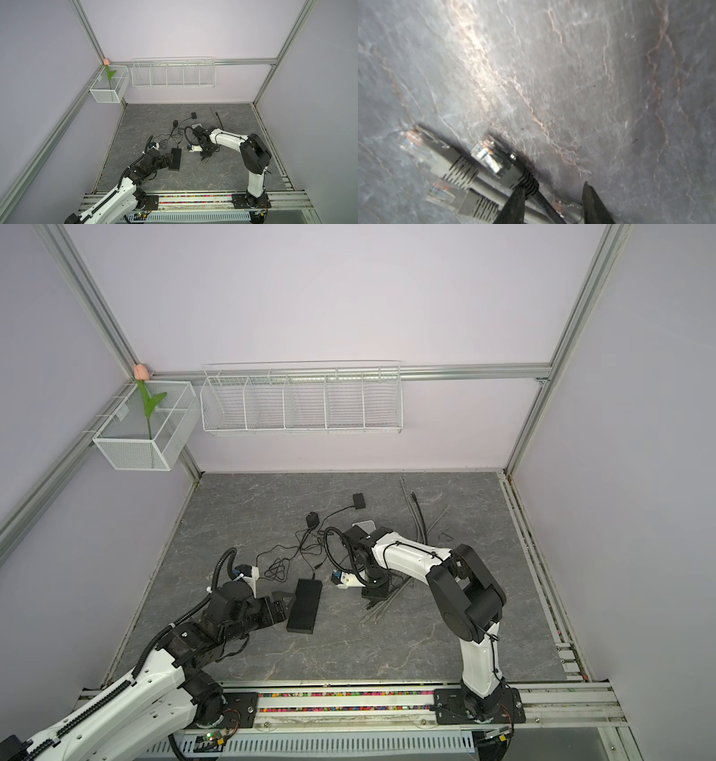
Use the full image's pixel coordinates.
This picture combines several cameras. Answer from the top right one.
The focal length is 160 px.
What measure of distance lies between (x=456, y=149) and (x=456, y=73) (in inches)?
1.77

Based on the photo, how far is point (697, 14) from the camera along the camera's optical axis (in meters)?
0.058

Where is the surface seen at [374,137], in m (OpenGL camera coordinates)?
(-0.093, -0.013, -0.106)

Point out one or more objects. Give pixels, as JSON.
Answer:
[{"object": "dark cable", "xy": [555, 214]}]

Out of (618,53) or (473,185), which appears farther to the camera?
(473,185)

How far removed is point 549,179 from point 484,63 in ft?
0.252

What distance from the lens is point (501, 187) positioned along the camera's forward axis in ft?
0.381

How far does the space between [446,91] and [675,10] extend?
0.108m

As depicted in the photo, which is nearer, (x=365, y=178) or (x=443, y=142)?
(x=443, y=142)

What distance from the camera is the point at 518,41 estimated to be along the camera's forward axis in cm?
7.2

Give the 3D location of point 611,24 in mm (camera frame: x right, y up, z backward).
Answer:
(31, 34, -64)

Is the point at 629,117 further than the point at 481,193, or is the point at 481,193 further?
the point at 481,193

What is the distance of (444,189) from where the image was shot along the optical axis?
0.357 ft

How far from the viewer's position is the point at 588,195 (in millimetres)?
81

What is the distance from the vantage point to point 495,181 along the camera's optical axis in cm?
11.4

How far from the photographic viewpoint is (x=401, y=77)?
86 millimetres

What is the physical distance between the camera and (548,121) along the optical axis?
0.089 meters

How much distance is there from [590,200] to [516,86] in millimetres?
62
